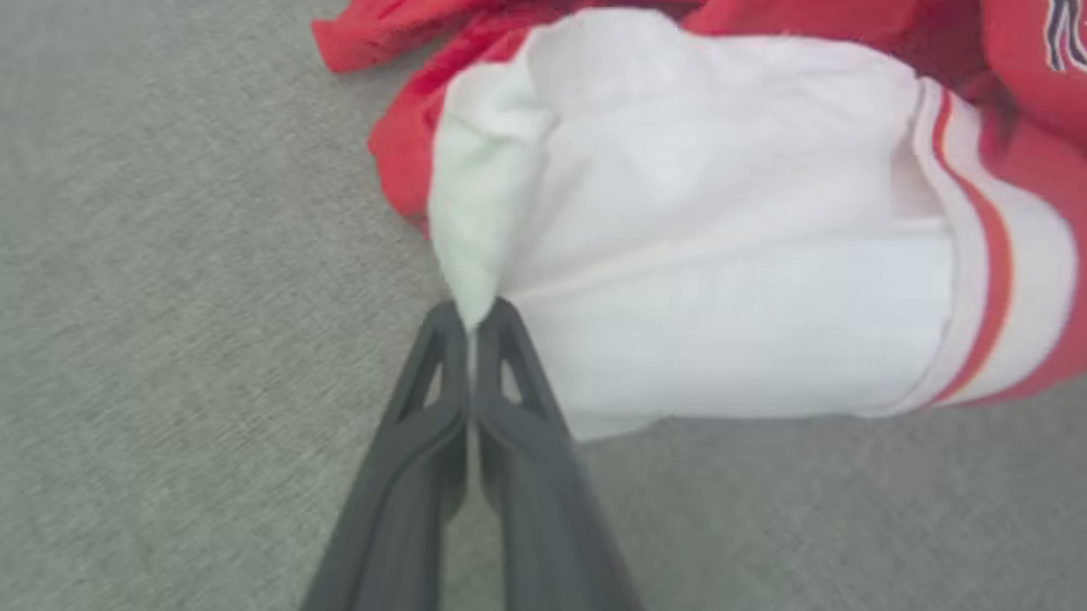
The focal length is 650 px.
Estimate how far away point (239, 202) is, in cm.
19.3
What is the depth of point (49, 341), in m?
0.177
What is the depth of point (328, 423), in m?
0.165
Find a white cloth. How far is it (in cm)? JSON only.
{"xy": [682, 195], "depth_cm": 11.4}
